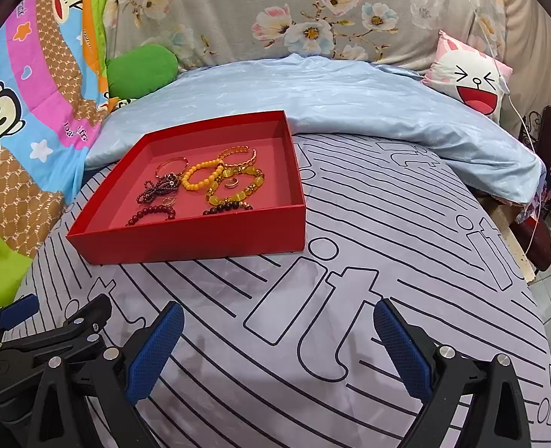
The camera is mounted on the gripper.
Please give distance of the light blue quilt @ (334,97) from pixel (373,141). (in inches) Around 6.4 in
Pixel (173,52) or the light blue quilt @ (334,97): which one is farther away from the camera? Pixel (173,52)
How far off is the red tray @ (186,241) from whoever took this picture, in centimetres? Around 18.1 cm
